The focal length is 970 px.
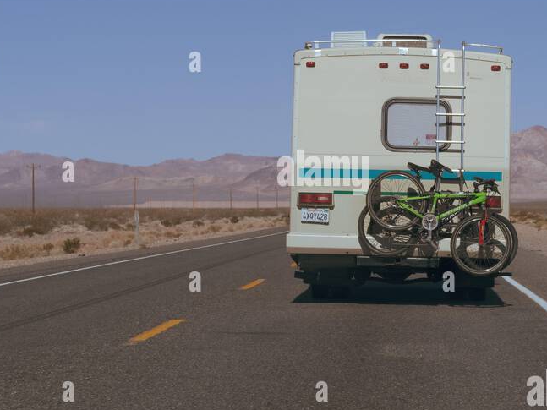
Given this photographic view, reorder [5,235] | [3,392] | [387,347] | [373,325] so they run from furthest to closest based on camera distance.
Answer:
[5,235] → [373,325] → [387,347] → [3,392]

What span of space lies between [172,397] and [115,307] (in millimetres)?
6455

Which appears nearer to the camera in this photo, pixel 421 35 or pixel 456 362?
pixel 456 362

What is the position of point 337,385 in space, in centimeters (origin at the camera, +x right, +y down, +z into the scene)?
(51, 144, 768)

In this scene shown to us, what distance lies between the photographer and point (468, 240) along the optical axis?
1248 centimetres

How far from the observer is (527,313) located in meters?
12.6

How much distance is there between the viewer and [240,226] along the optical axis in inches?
2875

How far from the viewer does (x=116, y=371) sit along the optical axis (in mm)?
8413

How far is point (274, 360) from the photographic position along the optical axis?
890 centimetres

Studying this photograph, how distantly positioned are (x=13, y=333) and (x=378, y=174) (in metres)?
5.03

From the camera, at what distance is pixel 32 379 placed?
26.4ft

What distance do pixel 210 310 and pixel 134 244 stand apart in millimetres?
25816

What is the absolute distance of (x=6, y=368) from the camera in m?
8.61

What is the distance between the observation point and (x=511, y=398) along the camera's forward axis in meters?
7.14

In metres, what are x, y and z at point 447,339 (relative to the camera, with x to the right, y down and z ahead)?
(1.85, 1.43, 10.20)

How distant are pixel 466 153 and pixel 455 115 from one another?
0.52 meters

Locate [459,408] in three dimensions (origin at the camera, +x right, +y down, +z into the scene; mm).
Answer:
(1318, 1444, 6782)

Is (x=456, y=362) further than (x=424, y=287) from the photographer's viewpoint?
No

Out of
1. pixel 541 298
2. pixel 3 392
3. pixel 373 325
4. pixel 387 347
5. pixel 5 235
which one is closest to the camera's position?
pixel 3 392

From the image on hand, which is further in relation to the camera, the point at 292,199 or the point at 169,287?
the point at 169,287

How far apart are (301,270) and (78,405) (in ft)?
22.9

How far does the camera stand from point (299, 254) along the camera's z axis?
42.9 ft

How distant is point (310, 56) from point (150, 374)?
6.08 meters
